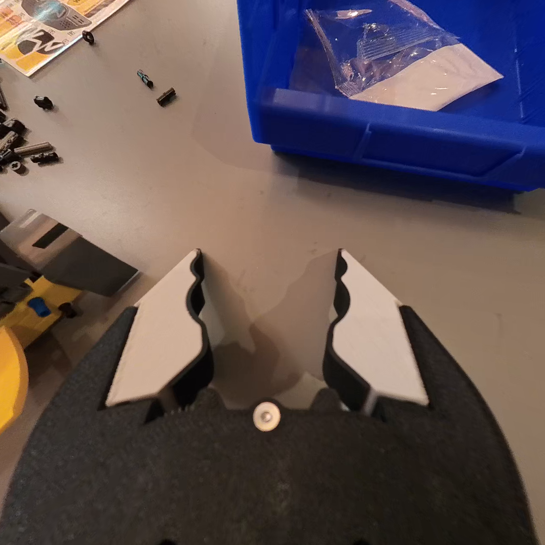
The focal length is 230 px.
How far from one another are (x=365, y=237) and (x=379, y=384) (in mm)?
114

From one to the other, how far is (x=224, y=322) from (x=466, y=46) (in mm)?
304

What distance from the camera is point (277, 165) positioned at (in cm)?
17.0

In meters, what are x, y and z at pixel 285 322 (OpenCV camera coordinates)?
(0.008, 0.031, 0.142)

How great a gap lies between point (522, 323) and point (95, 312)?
26.6 cm

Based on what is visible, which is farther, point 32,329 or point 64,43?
point 64,43

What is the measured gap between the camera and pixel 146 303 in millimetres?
90

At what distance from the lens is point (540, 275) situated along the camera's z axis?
0.490 ft

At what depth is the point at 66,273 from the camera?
11.5cm

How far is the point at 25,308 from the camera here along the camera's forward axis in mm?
114

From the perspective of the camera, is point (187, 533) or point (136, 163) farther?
point (136, 163)

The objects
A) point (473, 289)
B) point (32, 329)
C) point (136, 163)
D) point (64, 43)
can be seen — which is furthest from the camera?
point (64, 43)

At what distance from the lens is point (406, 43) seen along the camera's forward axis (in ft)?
0.580

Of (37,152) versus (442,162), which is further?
(37,152)

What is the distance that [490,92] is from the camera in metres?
0.183

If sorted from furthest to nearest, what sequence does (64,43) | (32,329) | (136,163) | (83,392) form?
(64,43), (136,163), (32,329), (83,392)

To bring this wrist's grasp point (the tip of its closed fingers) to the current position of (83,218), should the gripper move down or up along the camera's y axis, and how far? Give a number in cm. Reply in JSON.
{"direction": "up", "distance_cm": 2.3}

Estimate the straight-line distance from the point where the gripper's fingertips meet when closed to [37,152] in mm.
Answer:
191

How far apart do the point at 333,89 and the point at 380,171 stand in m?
0.077

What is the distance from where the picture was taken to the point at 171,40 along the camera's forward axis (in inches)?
7.83

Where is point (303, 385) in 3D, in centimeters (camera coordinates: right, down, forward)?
(1.8, 6.6, 13.3)

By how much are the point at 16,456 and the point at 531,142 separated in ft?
1.016

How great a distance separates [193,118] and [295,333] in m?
0.180

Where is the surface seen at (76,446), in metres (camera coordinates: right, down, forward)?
(-0.043, 0.038, 0.051)

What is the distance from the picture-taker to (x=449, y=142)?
0.384 feet

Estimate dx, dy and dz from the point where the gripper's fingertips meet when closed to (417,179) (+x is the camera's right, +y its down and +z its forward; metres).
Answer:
(0.106, -0.054, 0.014)

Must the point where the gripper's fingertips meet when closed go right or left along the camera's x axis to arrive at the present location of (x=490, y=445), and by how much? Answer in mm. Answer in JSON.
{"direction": "right", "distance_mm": 49}
